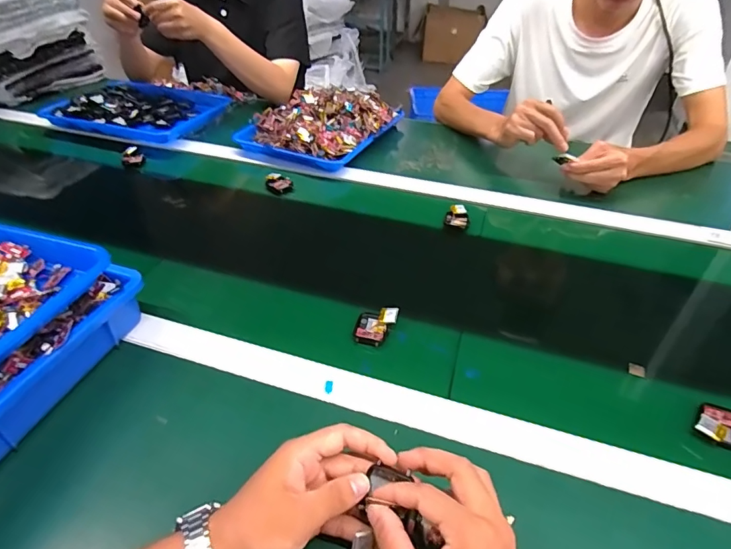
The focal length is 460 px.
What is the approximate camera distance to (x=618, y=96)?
92.0 centimetres

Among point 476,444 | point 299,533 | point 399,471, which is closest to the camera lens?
point 299,533

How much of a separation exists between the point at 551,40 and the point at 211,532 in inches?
39.05

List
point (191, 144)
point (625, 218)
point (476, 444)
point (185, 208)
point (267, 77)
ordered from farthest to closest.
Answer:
point (185, 208), point (267, 77), point (191, 144), point (625, 218), point (476, 444)

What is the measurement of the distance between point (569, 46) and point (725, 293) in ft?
1.76

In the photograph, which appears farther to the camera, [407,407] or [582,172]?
[582,172]

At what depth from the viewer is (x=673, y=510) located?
1.249ft

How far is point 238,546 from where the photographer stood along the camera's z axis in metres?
0.30

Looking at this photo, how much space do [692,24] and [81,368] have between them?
1.09 metres

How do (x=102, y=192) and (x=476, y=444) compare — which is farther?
(x=102, y=192)

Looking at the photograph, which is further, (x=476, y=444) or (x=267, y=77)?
(x=267, y=77)

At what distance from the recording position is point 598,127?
974 mm

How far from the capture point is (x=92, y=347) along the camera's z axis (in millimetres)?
452

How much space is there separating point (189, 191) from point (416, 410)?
90.8 cm

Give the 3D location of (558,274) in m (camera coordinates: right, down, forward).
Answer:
(0.470, -0.001, 1.114)

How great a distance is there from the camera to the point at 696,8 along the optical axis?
798 millimetres

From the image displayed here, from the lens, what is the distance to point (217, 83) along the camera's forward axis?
102.2 cm

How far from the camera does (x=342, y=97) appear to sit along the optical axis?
86.8cm

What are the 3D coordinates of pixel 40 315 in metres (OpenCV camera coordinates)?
(-0.280, 0.035, 0.391)

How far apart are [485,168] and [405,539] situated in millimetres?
716

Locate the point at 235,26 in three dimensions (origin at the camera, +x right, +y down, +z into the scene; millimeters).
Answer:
(-314, -599, 1075)

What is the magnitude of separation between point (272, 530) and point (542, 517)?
219mm

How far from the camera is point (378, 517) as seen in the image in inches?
12.49
